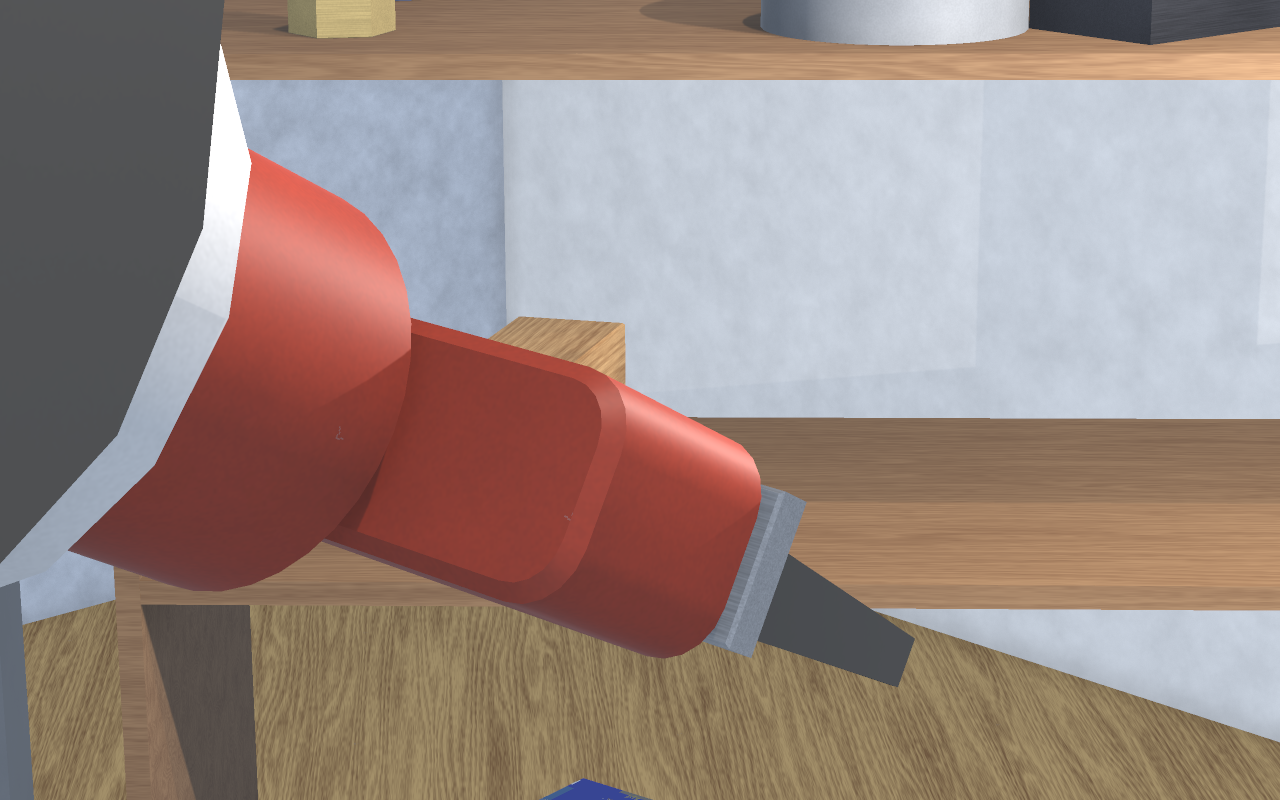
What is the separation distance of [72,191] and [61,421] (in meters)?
0.021

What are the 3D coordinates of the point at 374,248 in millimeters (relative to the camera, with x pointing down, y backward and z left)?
(-18, -329, 31)

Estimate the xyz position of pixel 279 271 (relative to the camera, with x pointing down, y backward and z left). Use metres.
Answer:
(-0.014, -0.309, 0.040)

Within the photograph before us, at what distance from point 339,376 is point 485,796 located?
2902mm

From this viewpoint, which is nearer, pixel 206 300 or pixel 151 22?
pixel 151 22

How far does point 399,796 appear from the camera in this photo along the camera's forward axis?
3181 millimetres

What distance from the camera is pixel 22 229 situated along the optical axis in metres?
0.247

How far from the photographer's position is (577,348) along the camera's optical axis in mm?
1294

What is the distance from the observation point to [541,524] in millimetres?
313

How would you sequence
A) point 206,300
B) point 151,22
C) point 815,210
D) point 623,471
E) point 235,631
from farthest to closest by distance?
1. point 815,210
2. point 235,631
3. point 623,471
4. point 206,300
5. point 151,22

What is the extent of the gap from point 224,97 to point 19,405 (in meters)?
0.054

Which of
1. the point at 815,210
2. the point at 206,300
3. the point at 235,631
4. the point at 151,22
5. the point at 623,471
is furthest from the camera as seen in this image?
the point at 815,210

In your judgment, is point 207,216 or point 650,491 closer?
point 207,216

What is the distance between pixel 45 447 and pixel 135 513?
5.6cm

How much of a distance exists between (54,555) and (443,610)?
351.2 cm

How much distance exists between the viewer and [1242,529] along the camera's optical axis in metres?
1.230

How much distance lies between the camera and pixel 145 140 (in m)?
0.259

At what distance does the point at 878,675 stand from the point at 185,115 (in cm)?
19.5

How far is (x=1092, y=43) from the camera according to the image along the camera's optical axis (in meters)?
1.128

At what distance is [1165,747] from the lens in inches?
130.30

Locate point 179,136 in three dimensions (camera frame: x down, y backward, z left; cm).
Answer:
(-2.5, -26.3, 4.3)

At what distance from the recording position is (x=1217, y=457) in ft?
4.387

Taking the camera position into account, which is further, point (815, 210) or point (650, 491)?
point (815, 210)
